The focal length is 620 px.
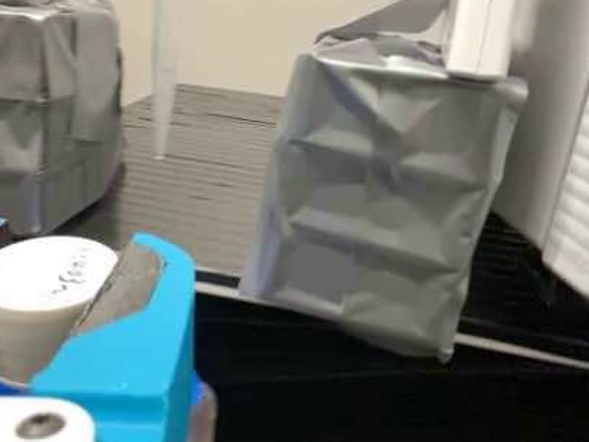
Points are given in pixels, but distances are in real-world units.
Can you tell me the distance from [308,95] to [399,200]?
0.055 m

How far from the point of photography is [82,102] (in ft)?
1.060

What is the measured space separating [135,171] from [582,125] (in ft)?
0.981

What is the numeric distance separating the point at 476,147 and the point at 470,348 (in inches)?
4.32

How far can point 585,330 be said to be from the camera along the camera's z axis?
0.304 meters

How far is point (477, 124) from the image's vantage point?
9.32 inches

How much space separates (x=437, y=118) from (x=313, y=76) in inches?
1.94

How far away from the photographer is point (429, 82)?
0.234 m

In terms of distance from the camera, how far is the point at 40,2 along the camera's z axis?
1.057 ft

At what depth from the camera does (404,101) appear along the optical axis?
23.8cm

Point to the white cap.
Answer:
(40,296)

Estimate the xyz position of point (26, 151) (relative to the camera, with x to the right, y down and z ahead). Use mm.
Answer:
(-131, -34, 296)

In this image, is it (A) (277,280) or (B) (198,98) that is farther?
(B) (198,98)

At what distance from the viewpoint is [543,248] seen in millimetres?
265

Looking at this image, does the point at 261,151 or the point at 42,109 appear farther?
the point at 261,151

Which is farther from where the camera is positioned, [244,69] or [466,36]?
[244,69]

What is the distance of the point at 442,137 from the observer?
0.789 feet

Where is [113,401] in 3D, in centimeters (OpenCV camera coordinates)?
(-2.1, 2.1, 7.2)
